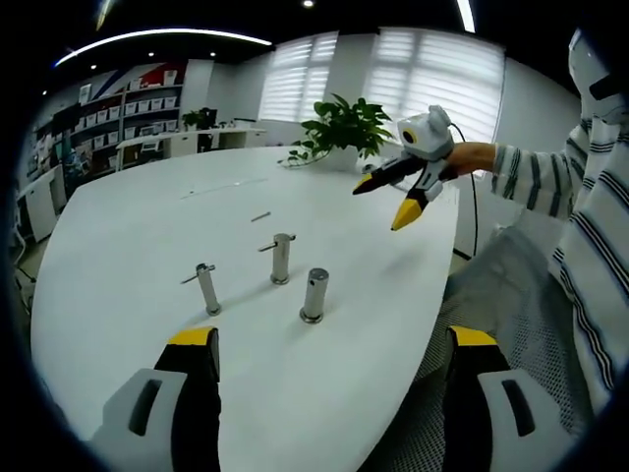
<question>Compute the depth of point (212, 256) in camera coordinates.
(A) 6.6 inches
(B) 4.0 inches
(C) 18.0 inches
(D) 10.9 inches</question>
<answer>D</answer>
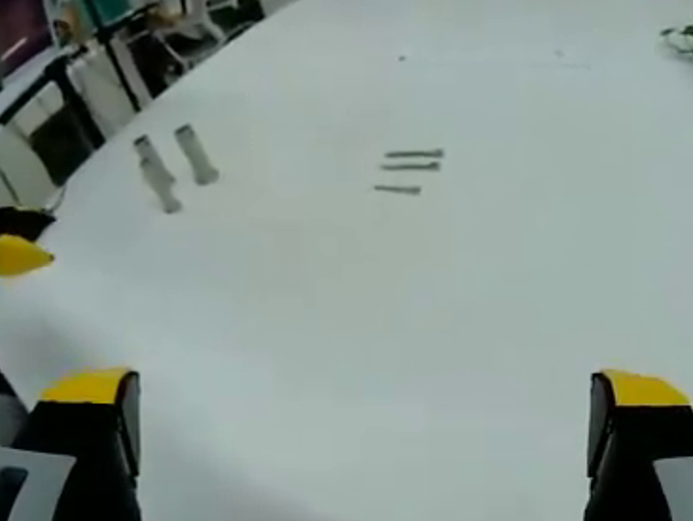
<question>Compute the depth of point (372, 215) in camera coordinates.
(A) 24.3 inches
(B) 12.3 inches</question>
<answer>B</answer>
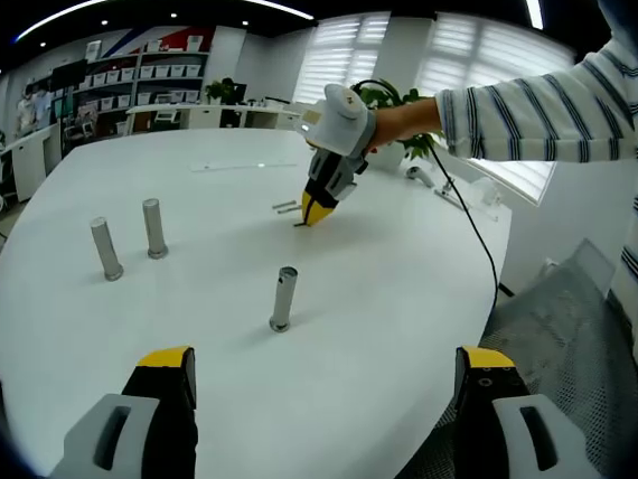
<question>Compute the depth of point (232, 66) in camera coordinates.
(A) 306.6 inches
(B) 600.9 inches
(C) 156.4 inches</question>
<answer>C</answer>
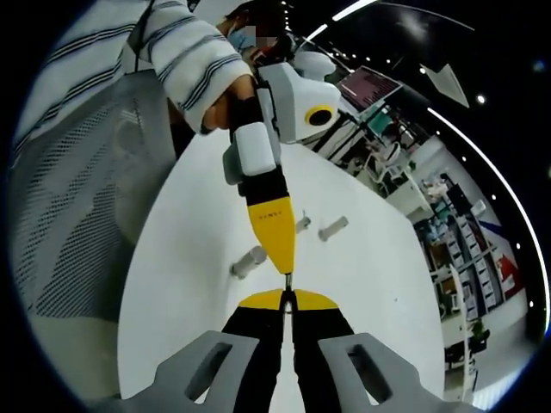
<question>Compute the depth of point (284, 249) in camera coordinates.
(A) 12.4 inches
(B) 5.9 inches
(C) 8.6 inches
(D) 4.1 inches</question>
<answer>D</answer>
